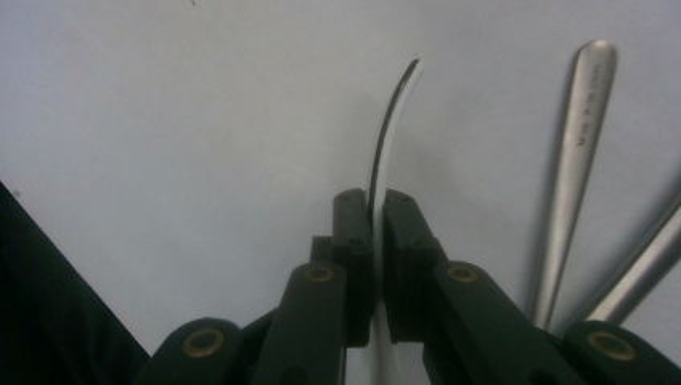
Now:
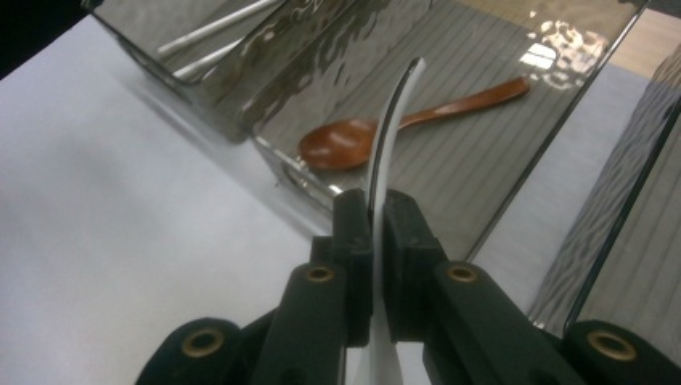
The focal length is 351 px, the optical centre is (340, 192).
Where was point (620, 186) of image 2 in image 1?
out of view
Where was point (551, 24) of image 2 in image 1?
out of view
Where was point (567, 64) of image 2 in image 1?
out of view
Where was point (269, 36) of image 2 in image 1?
out of view
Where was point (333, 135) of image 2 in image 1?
out of view
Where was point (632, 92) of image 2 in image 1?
out of view
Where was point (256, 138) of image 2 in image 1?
out of view
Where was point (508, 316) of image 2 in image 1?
on the gripper
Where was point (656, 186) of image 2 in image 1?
out of view
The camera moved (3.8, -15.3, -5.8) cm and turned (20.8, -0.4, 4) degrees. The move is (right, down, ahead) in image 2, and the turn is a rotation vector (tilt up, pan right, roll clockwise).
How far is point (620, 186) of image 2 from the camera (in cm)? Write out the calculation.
In image 1: out of view, so can't triangulate
Depth by eye ≈ 18.0 cm
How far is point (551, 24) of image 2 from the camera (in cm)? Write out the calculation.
In image 1: out of view, so can't triangulate
Depth by eye ≈ 29.4 cm
